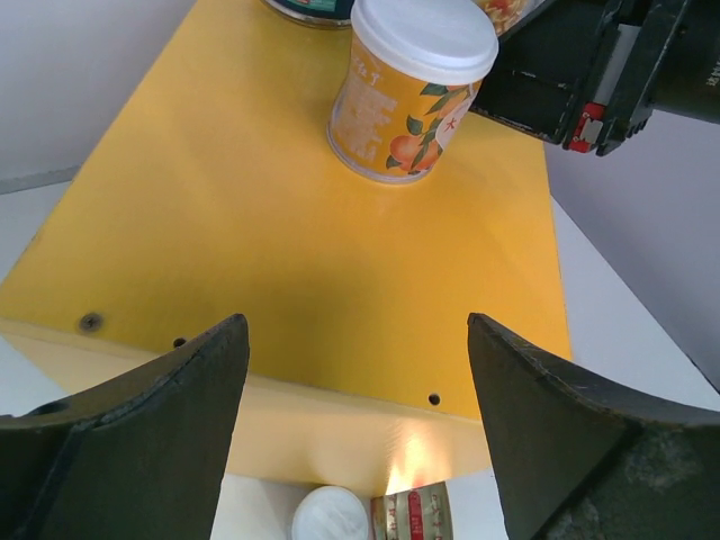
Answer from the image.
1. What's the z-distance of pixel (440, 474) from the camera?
I'd estimate 288 millimetres.
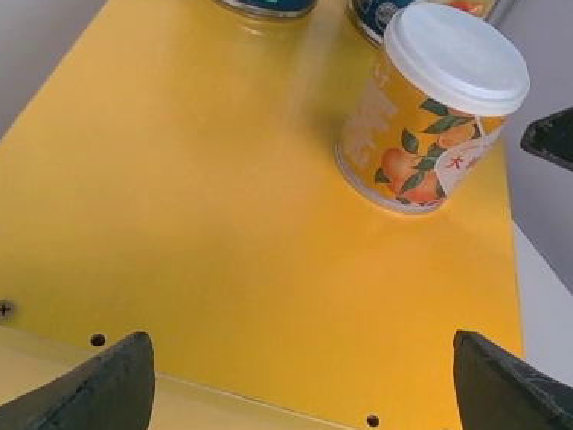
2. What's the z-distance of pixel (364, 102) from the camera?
I'd estimate 274 millimetres.
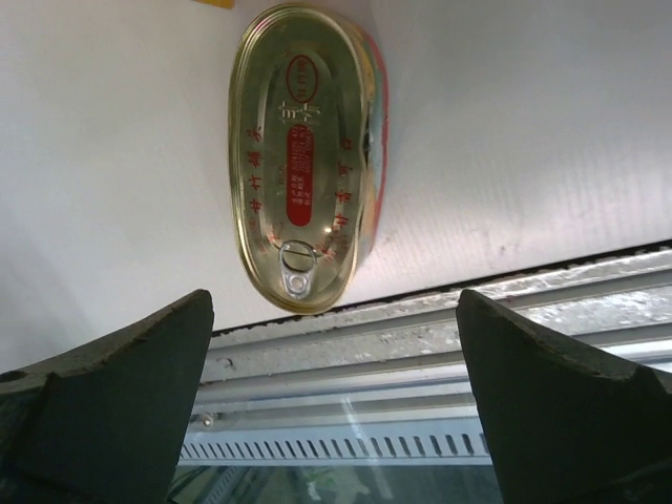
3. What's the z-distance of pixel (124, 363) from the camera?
I'd estimate 86 millimetres.
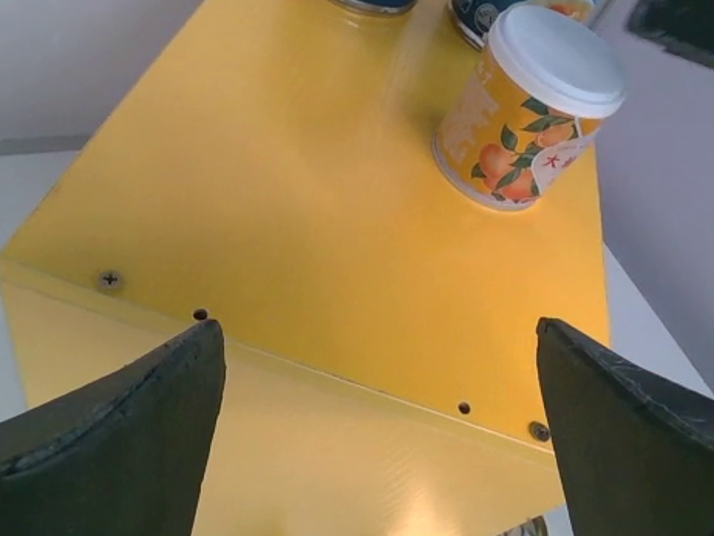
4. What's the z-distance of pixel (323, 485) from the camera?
I'd estimate 298 millimetres.
